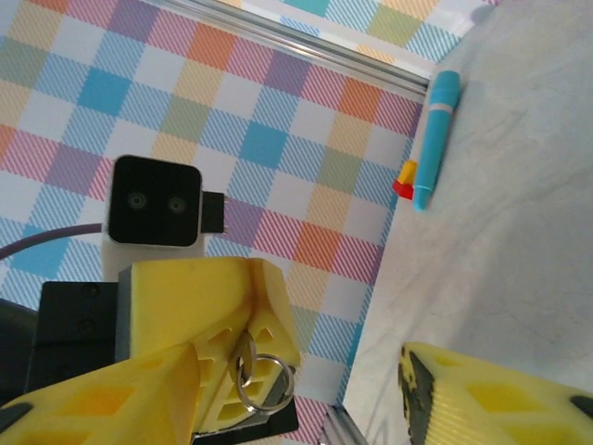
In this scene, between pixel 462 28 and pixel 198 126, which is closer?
pixel 462 28

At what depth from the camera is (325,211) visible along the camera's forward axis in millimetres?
792

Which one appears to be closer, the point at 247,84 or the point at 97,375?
the point at 97,375

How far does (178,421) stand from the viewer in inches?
2.78

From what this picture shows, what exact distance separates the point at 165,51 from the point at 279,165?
0.344m

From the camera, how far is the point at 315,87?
2.671ft

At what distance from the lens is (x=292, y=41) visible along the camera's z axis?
0.797 meters

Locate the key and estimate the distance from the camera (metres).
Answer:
(249, 369), 0.095 metres

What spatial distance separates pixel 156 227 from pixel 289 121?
0.672 metres

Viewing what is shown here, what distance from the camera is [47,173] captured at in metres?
0.722

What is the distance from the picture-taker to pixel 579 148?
1.068 ft

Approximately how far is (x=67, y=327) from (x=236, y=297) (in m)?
0.086

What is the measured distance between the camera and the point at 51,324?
0.437 ft

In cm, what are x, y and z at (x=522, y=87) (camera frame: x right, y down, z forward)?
(27.8, -16.5, 43.6)

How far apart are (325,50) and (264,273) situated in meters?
0.816

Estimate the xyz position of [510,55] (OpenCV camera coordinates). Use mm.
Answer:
(293, -227, 484)

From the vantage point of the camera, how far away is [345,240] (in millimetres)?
792

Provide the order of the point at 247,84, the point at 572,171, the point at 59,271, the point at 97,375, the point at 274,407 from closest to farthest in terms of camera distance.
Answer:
the point at 97,375
the point at 274,407
the point at 572,171
the point at 59,271
the point at 247,84
